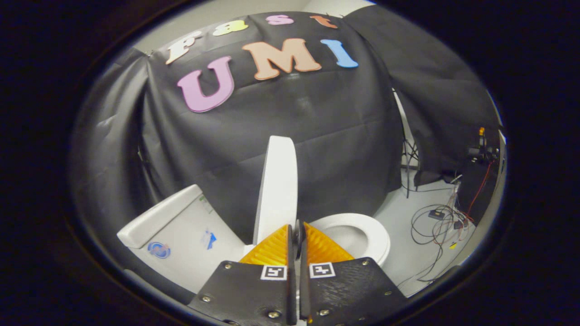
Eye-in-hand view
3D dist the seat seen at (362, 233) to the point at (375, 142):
58.4 centimeters
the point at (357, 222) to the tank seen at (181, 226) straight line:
48.5 centimeters
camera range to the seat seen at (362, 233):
38.0 centimeters
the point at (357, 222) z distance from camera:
40.8 centimeters
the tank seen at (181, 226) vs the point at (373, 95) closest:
The tank seen at (181, 226)
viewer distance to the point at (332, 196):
75.3 centimeters
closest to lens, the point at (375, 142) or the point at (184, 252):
The point at (184, 252)
